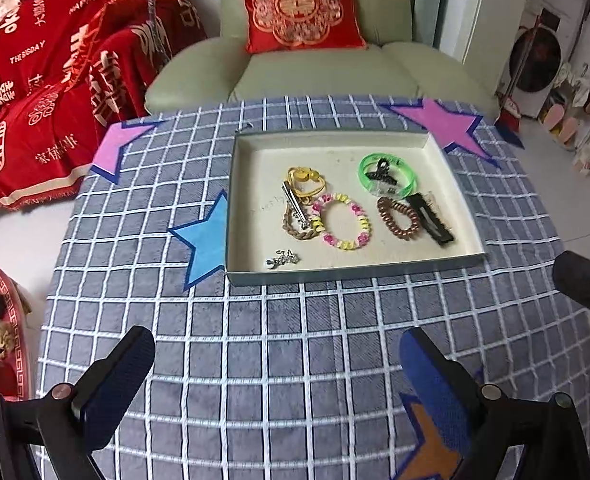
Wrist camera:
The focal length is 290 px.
Along the camera's viewing axis, the spot at 272,214 is 34.9 centimetres out.
Seen from the camera, the spot at 114,28 lies at a depth of 66.0 centimetres.
The spot at 356,474 has a depth from the camera of 20.5 centimetres.
From where the picture was taken, the spot at 272,451 is about 21.9 centimetres away.
The camera is separated from the spot at 183,138 by 44.0 centimetres.
Relative to the camera, the spot at 65,72 sits at a depth of 90.7 centimetres.
